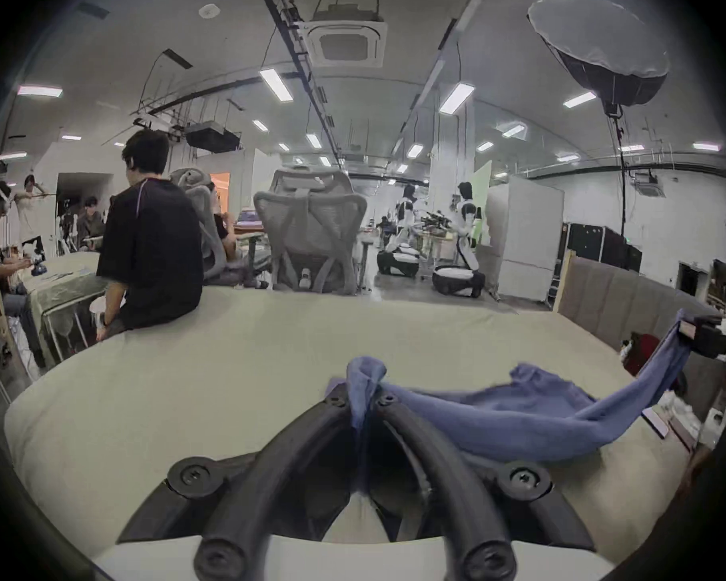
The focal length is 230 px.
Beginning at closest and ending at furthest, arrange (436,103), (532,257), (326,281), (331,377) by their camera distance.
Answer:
(331,377) → (326,281) → (532,257) → (436,103)

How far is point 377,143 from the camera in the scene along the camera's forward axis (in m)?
7.02

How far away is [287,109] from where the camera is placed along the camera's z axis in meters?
5.11

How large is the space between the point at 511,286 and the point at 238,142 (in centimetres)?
765.0

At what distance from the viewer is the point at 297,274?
1120mm

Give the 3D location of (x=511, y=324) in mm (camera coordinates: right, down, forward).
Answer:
(642, 147, 845)

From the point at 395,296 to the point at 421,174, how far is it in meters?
6.02

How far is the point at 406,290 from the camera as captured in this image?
2946 mm

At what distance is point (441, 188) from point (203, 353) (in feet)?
19.83

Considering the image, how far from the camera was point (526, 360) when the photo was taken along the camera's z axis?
22.49 inches

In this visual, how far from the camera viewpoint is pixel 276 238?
103.3cm

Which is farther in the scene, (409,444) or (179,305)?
(179,305)

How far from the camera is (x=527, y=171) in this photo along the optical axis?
18.527 ft

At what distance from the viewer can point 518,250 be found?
8.803ft

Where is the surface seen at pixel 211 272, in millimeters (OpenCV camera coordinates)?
(-936, -108, 1202)

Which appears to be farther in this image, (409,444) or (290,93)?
(290,93)

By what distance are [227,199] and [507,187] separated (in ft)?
22.66

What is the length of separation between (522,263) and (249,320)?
336.2 centimetres

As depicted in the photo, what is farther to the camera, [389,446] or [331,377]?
[331,377]

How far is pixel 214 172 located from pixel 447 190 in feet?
22.27

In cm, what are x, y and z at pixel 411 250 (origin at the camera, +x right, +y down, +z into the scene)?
(90.9, -75.3, 414.8)

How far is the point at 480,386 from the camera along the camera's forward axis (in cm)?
46.5

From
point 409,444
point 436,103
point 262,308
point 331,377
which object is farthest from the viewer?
point 436,103
